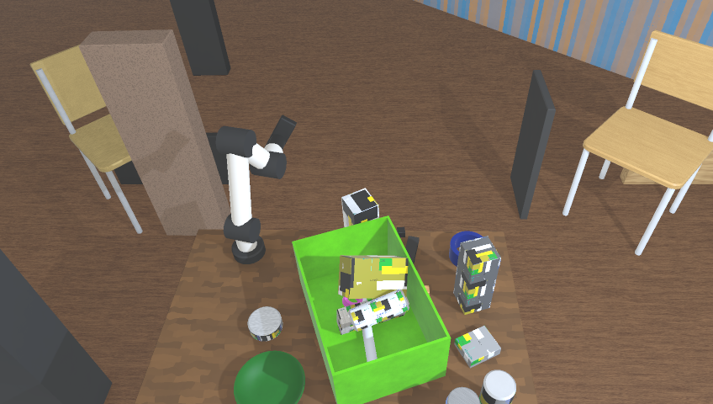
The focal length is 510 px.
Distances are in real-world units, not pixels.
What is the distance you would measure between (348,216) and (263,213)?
147.9cm

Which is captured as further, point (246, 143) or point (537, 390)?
point (537, 390)

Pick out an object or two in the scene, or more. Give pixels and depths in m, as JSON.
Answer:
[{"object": "can", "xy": [378, 310], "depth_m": 1.159}, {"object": "box", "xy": [477, 346], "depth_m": 1.220}, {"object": "block", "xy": [412, 247], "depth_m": 1.457}]

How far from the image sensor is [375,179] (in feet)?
9.55

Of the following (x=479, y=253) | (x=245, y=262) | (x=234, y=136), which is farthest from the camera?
(x=245, y=262)

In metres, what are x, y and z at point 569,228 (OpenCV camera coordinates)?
(1.072, 0.133, 2.580)

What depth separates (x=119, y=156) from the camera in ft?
8.01

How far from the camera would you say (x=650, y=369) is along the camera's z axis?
2038mm

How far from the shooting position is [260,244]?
58.01 inches

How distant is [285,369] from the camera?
122.2cm

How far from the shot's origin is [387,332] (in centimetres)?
128.7

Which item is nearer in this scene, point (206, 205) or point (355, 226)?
point (355, 226)

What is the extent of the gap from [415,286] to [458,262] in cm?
12.6

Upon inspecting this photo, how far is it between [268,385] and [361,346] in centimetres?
23.7

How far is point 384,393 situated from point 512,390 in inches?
11.21

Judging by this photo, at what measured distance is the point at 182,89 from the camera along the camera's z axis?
2085 millimetres

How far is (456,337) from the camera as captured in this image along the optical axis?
1.27 meters

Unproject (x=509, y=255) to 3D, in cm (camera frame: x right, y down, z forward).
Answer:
(74.1, 25.8, 247.8)
